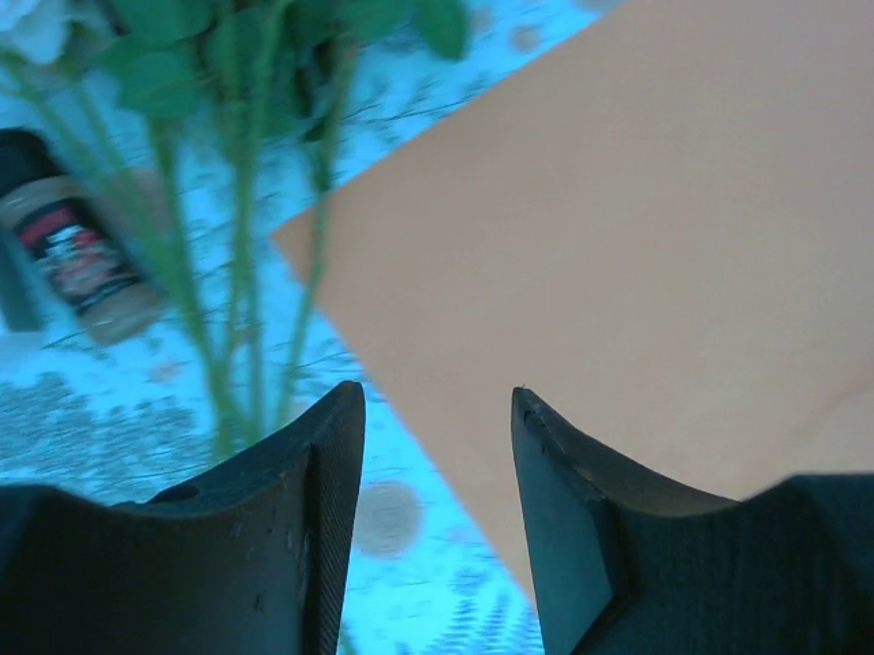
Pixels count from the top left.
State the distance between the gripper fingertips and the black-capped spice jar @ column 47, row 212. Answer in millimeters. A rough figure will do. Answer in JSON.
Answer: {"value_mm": 217}
